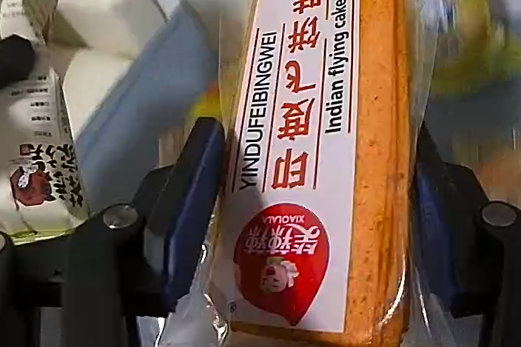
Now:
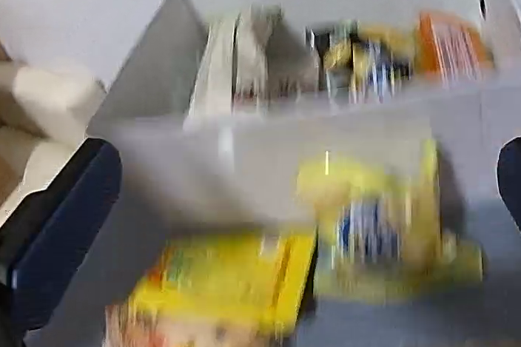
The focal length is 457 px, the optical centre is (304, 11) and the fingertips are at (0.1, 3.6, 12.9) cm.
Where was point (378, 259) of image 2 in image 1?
[438, 33]
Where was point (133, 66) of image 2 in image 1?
out of view
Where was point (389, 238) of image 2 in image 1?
[446, 11]
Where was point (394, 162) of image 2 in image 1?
out of view
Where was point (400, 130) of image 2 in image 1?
out of view
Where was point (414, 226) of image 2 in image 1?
out of view
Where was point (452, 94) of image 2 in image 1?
out of view
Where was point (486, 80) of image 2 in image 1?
out of view
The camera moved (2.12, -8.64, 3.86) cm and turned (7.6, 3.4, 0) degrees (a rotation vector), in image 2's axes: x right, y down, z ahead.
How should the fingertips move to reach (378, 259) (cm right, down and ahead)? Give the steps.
Match in image 1: (438, 33)
Lens distortion: too large to triangulate
Depth by eye: about 21.4 cm
Right of the camera: about 3.9 cm
Down from the camera: about 13.1 cm
From the fingertips = (right, down, depth) - fingertips = (3.9, 13.1, 21.4) - (0.1, 3.6, 12.9) = (3.8, 9.5, 8.5) cm
Between the fingers? no
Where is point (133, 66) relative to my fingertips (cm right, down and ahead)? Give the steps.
Match in image 1: out of view, so can't triangulate
Depth by eye: about 34.7 cm
Right of the camera: about -13.8 cm
Down from the camera: about 4.4 cm
From the fingertips = (right, down, depth) - fingertips = (-13.8, 4.4, 34.7) - (0.1, 3.6, 12.9) = (-13.9, 0.8, 21.8) cm
Between the fingers? no
